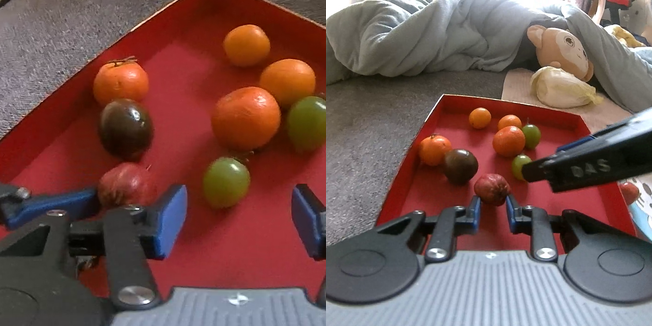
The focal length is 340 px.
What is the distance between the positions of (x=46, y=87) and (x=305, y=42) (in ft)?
0.700

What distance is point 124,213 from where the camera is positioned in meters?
0.101

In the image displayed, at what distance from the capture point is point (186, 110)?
0.237 metres

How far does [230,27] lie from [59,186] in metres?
0.179

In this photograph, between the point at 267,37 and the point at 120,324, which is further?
the point at 267,37

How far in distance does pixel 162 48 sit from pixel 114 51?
0.045 metres

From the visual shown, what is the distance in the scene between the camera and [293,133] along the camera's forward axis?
0.627ft

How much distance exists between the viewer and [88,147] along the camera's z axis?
0.241 meters

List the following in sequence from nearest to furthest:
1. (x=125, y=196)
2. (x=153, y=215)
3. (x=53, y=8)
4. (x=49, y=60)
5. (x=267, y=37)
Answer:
1. (x=153, y=215)
2. (x=125, y=196)
3. (x=267, y=37)
4. (x=49, y=60)
5. (x=53, y=8)

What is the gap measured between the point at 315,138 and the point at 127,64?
0.131 metres

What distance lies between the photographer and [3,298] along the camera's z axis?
0.197 feet

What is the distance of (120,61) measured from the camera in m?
0.230

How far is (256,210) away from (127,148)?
0.271ft

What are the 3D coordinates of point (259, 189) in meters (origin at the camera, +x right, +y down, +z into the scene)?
(0.056, 0.016, 0.199)

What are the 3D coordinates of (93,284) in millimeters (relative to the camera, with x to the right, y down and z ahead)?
(-42, 69, 187)

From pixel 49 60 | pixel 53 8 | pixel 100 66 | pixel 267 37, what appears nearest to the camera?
pixel 267 37

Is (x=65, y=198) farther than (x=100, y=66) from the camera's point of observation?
No

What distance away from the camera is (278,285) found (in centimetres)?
17.1

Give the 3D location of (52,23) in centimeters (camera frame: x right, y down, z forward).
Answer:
(-12.2, -13.9, 33.4)

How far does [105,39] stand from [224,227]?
199 mm

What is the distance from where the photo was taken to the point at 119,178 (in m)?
0.183

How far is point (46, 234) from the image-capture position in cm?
9.1

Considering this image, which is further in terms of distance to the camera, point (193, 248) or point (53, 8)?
point (53, 8)
